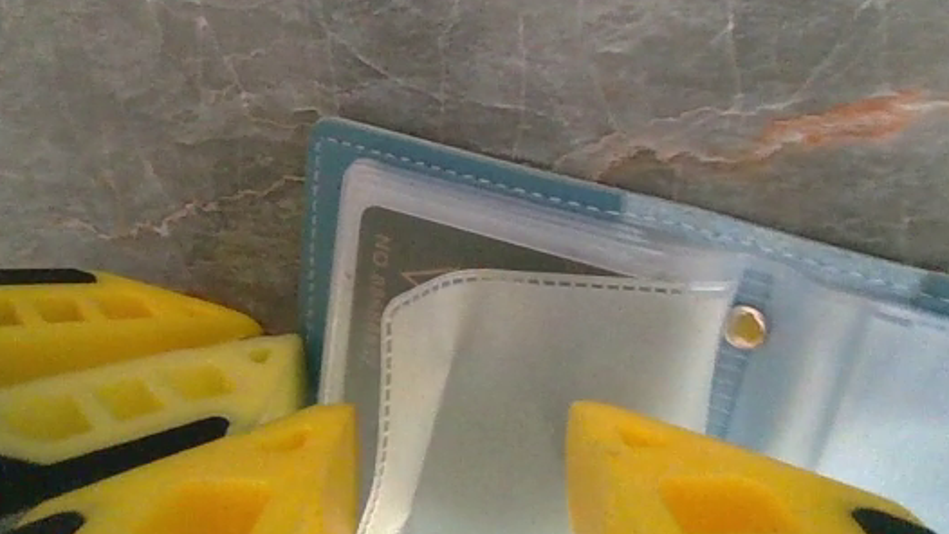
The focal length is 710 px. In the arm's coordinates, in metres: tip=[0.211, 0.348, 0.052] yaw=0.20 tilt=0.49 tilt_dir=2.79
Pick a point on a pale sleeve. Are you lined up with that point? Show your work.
Pale sleeve: pixel (562, 340)
Spot straight below the gripper: (528, 351)
Error right in the image ≈ 0.006 m
Error up in the image ≈ 0.003 m
Image right, in the arm's axes = (cos(yaw), sin(yaw)) = (cos(0.20), sin(0.20)) = (0.980, 0.199)
Image up, in the arm's axes = (-sin(yaw), cos(yaw)) = (-0.199, 0.980)
Move = error right * image right + error up * image up = 0.006 * (0.980, 0.199) + 0.003 * (-0.199, 0.980) = (0.005, 0.004) m
Goal = tip + move = (0.211, 0.348) + (0.005, 0.004) = (0.216, 0.352) m
Length of the move = sqrt(0.005^2 + 0.004^2) = 0.006 m
Lined up (within 0.02 m)? 0.006 < 0.02, so yes
